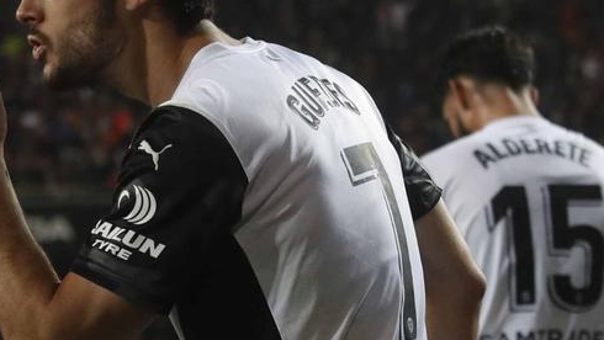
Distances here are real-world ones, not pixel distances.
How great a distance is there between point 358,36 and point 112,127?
4.66 meters

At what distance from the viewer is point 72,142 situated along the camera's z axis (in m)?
56.3

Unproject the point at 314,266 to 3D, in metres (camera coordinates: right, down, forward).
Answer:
(0.02, 0.15, 5.62)

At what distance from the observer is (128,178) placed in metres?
5.58

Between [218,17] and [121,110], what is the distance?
2.39 m

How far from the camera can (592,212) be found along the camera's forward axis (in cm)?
1081

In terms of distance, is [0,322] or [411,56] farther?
[411,56]

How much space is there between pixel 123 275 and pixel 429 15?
5362 centimetres

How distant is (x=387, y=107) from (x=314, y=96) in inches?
1946

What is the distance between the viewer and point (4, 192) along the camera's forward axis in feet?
19.2

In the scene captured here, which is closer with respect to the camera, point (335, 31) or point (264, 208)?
point (264, 208)

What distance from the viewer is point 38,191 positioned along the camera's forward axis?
178ft

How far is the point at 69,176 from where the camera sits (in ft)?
180

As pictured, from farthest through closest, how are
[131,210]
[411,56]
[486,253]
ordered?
[411,56] > [486,253] > [131,210]

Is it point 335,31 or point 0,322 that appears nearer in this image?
point 0,322

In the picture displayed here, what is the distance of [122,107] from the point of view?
191 feet

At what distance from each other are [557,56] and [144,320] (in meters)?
52.0

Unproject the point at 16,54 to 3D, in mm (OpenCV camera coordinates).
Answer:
(-4682, -1891, 60245)

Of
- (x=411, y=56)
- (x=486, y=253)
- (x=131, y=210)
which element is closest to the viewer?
(x=131, y=210)

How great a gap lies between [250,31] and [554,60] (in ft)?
17.7

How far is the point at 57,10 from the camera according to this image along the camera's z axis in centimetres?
604

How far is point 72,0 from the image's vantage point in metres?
6.02

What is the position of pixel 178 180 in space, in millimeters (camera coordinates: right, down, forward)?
(-185, 16, 5489)
